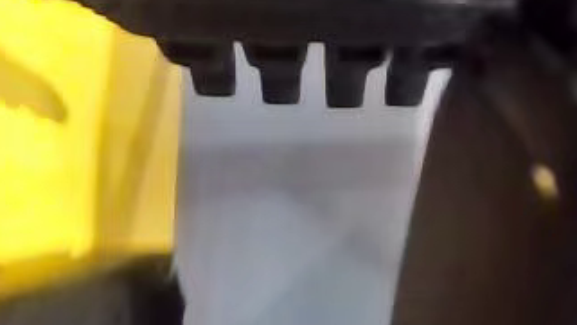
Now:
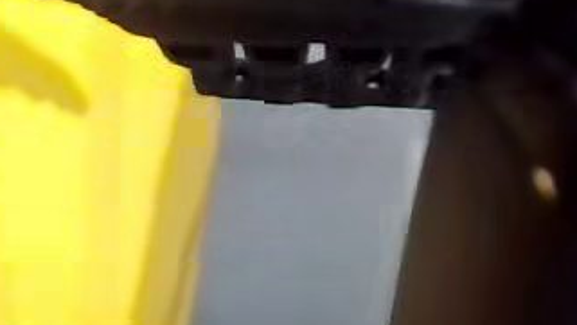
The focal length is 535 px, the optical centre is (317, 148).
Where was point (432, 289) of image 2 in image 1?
on the gripper
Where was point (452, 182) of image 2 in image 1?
on the gripper
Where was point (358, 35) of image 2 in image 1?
on the gripper
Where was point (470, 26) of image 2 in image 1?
on the gripper
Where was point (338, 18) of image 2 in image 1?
on the gripper
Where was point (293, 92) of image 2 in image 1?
on the gripper
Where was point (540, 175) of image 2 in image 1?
on the gripper
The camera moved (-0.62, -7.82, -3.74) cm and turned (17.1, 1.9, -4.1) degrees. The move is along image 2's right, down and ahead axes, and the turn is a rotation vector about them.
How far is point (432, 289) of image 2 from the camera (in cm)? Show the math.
In image 1: it moves with the camera, so can't triangulate
Estimated depth: about 6.3 cm
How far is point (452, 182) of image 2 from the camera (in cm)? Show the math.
In image 1: it moves with the camera, so can't triangulate
Estimated depth: about 6.1 cm
